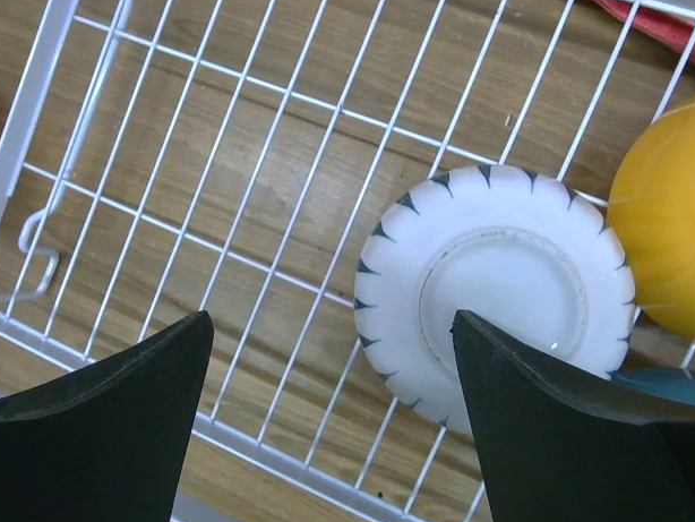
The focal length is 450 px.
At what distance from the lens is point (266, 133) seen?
0.265m

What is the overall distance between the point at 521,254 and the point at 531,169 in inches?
4.47

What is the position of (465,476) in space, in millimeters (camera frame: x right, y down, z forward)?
(66, 120, 245)

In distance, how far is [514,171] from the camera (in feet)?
0.531

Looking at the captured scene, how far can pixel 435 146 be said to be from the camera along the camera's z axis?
9.72 inches

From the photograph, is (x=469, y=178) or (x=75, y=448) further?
(x=469, y=178)

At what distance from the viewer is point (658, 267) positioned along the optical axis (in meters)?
0.166

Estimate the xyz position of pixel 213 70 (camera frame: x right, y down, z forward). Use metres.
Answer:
(-0.082, -0.116, 0.271)

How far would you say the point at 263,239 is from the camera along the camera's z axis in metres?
0.266

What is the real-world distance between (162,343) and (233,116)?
19.0cm

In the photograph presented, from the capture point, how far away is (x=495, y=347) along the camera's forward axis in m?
0.108

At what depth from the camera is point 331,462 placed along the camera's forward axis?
25.9 centimetres

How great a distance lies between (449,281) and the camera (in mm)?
148

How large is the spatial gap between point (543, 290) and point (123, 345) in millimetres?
254

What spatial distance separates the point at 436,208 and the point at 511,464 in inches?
3.46

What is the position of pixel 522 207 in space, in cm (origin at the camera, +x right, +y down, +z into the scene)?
(5.9, -1.8, 15.0)

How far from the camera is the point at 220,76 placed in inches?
10.63

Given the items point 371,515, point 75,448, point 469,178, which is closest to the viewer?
point 75,448

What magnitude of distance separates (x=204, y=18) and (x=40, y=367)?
0.252m

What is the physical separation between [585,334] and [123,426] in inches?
5.52

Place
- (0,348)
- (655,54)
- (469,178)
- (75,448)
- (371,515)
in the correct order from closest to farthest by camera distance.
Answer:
(75,448) → (469,178) → (371,515) → (655,54) → (0,348)

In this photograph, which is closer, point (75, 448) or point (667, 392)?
point (75, 448)

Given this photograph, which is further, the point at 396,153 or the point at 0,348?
the point at 0,348
